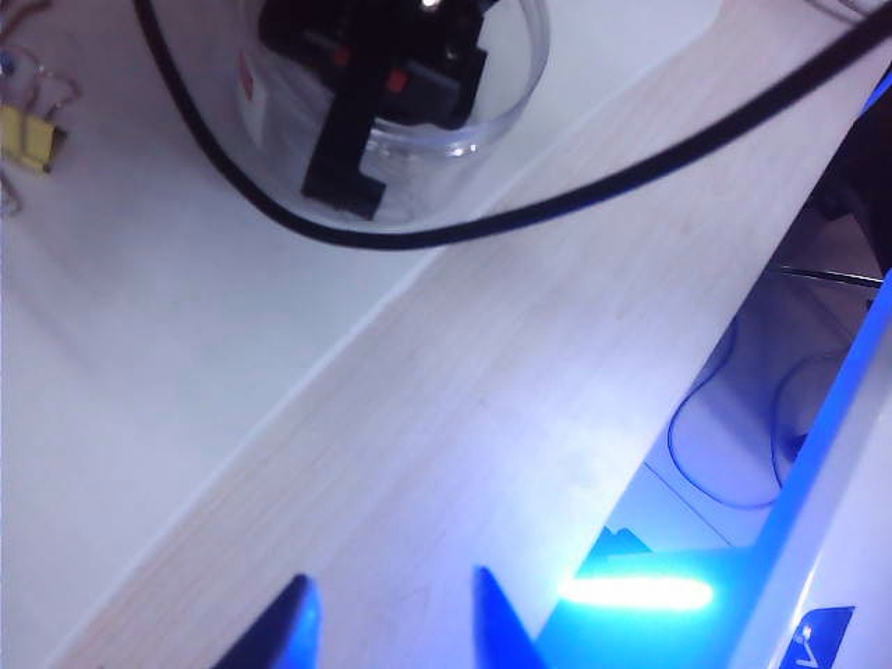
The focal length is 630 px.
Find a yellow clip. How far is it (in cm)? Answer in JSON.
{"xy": [32, 140], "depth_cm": 20.5}
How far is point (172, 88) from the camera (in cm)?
23.2
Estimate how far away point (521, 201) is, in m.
0.349
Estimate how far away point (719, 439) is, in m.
1.273
